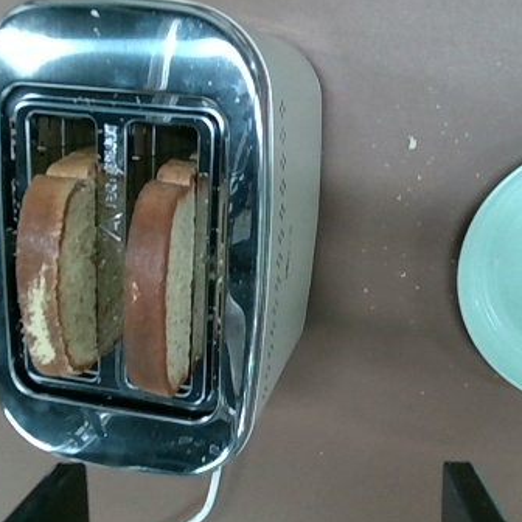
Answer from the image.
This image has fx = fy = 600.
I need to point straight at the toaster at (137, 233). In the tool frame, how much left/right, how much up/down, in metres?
It's 0.06 m to the left and 0.06 m up.
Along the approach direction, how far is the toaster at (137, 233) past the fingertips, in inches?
Something like 4 in.
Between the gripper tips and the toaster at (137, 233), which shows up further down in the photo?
In the photo, the gripper tips appear further down.
